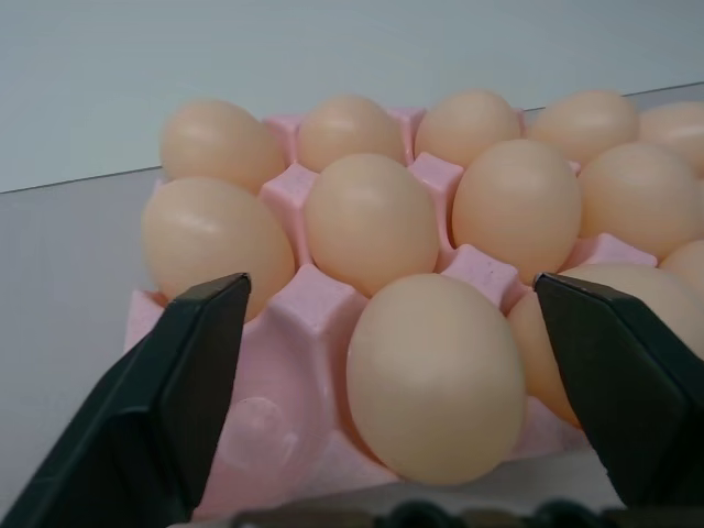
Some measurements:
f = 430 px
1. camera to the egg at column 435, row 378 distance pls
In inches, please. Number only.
3.3
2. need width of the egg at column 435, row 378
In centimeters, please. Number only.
3.7
